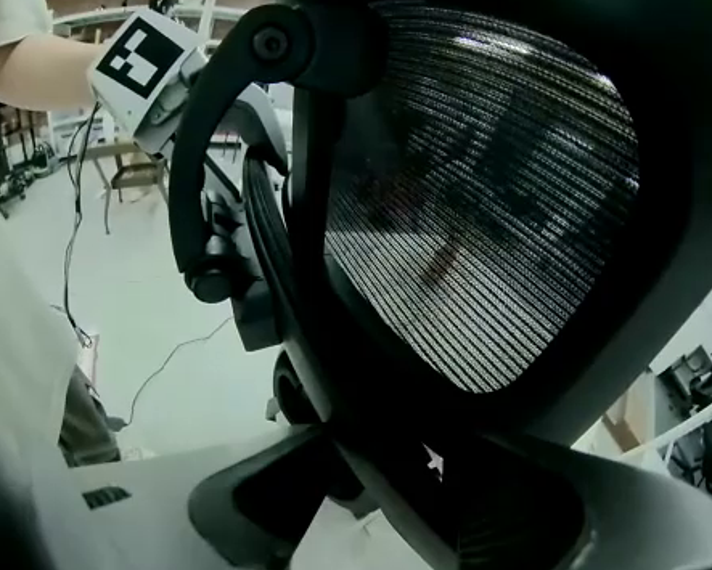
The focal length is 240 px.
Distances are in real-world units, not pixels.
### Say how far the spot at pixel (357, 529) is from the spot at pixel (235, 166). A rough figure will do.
360 centimeters

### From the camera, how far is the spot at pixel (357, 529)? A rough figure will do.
70 centimeters

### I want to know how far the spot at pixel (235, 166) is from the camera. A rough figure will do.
283 centimeters

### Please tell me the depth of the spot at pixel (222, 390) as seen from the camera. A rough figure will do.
99 centimeters

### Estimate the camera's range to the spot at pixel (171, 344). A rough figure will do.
108 centimeters

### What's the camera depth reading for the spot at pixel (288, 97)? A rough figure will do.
297 centimeters

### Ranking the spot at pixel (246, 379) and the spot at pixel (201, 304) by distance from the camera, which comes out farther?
the spot at pixel (201, 304)

